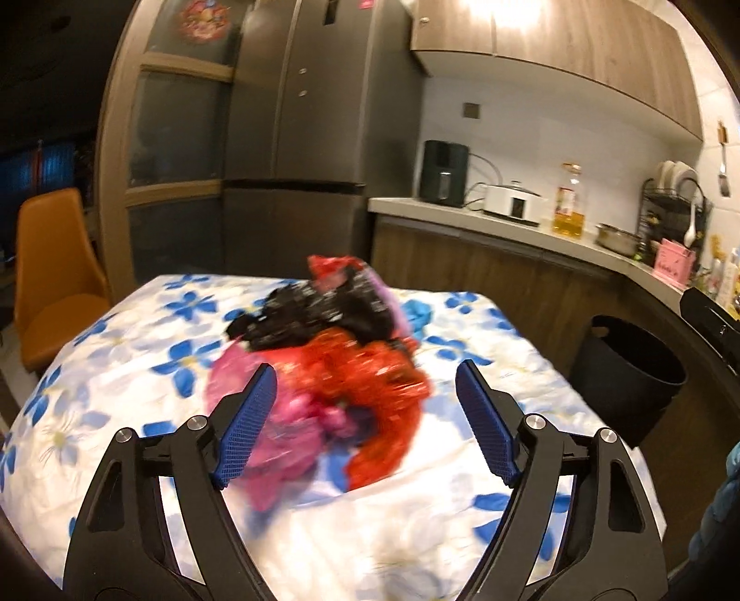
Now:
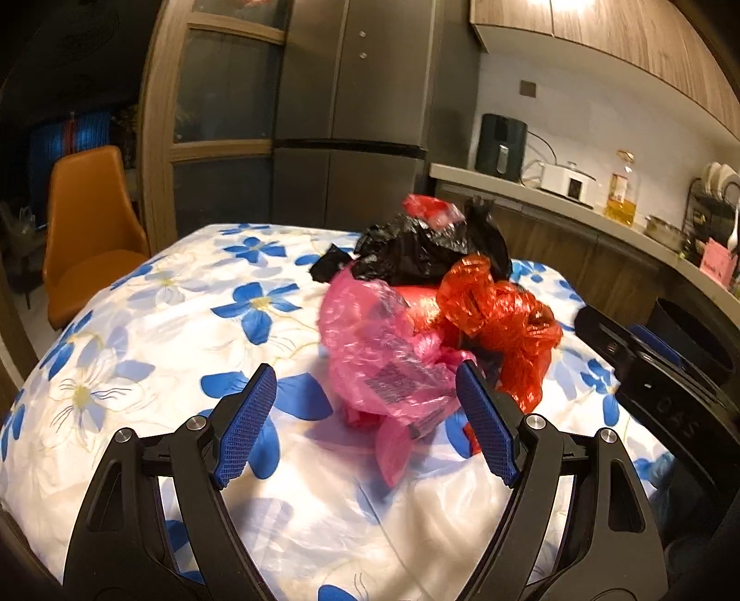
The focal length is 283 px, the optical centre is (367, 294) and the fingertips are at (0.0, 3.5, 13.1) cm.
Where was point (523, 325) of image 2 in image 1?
[381, 385]
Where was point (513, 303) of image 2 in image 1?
[374, 365]
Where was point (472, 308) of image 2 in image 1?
[332, 373]
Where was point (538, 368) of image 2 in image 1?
[409, 420]
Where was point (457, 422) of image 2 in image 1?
[337, 462]
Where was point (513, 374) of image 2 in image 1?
[382, 426]
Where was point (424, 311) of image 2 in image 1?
[296, 374]
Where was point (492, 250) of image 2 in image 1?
[369, 312]
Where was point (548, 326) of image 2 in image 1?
[413, 383]
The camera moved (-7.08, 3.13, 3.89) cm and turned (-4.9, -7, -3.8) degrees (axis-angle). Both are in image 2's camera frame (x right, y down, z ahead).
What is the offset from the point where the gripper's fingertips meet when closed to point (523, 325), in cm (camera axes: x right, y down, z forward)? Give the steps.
In image 1: (381, 385)
Lens distortion: too large to triangulate
Depth ≈ 16.6 cm
Right of the camera ≈ 10.4 cm
Down from the camera ≈ 2.0 cm
From the fingertips = (right, down, depth) − fingertips = (10.4, 2.0, 16.6) − (0.0, 3.5, 13.1) = (10.4, -1.5, 3.5) cm
If I closed now, would that point be between the fingertips? no
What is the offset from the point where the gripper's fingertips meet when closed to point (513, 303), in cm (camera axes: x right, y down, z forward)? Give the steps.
In image 1: (374, 365)
Lens distortion: too large to triangulate
Depth ≈ 17.5 cm
Right of the camera ≈ 10.0 cm
Down from the camera ≈ 0.6 cm
From the fingertips = (right, down, depth) − fingertips = (10.0, 0.6, 17.5) − (0.0, 3.5, 13.1) = (10.0, -2.9, 4.4) cm
If I closed now, would that point be between the fingertips? no
